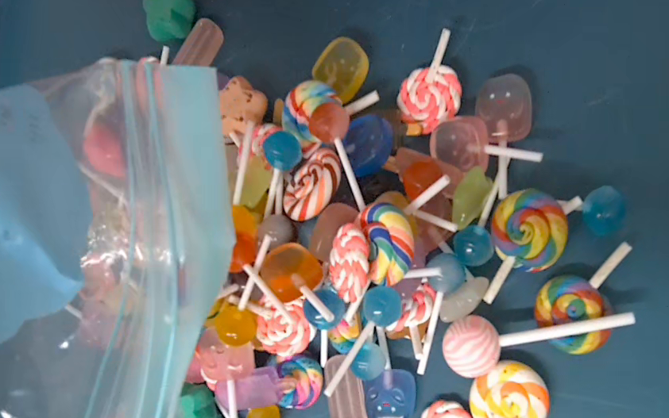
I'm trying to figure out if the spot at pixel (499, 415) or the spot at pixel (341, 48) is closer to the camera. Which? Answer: The spot at pixel (499, 415)
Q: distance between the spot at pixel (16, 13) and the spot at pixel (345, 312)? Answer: 25.2cm
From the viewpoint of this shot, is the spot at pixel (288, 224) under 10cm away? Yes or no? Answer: No
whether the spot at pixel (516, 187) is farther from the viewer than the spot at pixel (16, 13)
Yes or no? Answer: No
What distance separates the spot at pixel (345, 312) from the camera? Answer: 19.4cm
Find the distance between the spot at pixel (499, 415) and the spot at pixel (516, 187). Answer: 7.9cm
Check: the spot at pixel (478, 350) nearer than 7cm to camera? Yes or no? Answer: No
